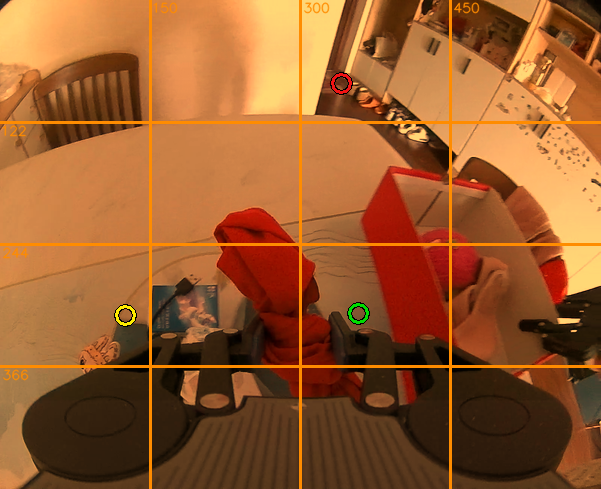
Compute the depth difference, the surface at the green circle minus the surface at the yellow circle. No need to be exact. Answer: approximately 6 cm
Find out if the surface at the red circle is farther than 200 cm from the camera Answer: yes
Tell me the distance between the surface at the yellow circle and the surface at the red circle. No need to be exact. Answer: approximately 299 cm
